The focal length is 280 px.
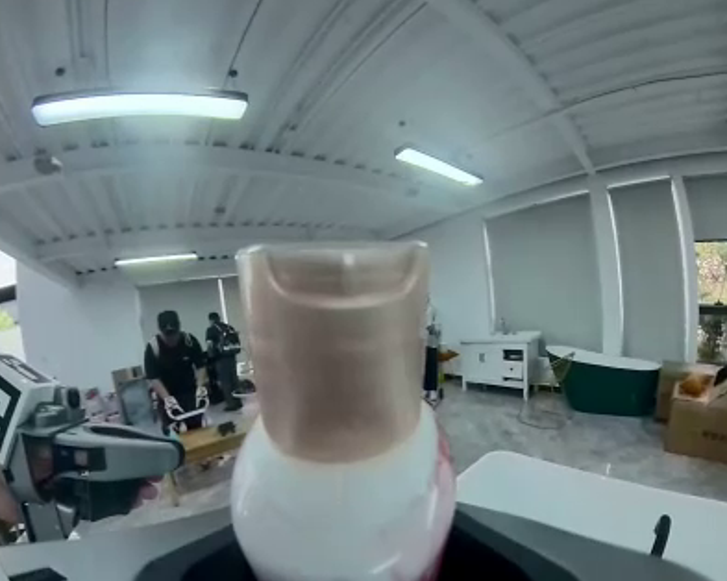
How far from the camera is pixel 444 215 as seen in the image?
4464mm

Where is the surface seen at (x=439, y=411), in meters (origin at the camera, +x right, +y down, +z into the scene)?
(0.933, 1.434, 3.095)

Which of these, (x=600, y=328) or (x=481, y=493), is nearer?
(x=481, y=493)

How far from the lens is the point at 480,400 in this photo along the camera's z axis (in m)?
3.274

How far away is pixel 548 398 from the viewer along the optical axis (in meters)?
2.954

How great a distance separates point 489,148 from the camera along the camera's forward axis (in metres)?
2.763

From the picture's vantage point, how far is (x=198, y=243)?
12.214 feet

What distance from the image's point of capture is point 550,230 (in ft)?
11.147

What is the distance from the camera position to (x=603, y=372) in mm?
2260

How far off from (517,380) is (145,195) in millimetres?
4760

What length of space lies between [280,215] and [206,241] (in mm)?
1116

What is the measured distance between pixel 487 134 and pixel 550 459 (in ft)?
9.583

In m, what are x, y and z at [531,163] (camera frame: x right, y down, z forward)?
(1.957, -1.580, 3.051)

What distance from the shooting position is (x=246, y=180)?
9.383ft

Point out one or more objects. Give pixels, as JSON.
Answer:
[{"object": "bathtub", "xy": [694, 528]}, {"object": "bottle", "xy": [333, 454]}]

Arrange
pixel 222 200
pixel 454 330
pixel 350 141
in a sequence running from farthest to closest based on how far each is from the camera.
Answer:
pixel 454 330 > pixel 222 200 > pixel 350 141

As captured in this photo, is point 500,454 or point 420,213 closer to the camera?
point 500,454

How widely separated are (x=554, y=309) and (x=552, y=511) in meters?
3.174
